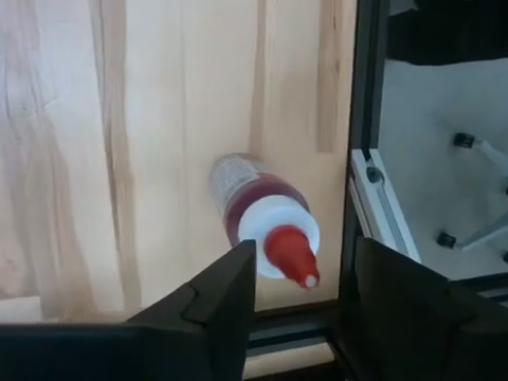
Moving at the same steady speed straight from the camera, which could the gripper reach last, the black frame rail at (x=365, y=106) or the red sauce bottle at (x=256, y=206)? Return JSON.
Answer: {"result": "the black frame rail"}
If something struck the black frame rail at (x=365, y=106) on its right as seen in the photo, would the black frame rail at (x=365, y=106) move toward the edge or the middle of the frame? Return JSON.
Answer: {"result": "the middle"}
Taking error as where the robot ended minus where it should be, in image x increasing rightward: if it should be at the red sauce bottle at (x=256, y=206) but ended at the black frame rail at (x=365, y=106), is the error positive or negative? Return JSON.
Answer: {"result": "positive"}
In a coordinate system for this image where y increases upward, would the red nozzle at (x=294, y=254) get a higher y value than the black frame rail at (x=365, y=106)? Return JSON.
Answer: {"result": "no"}
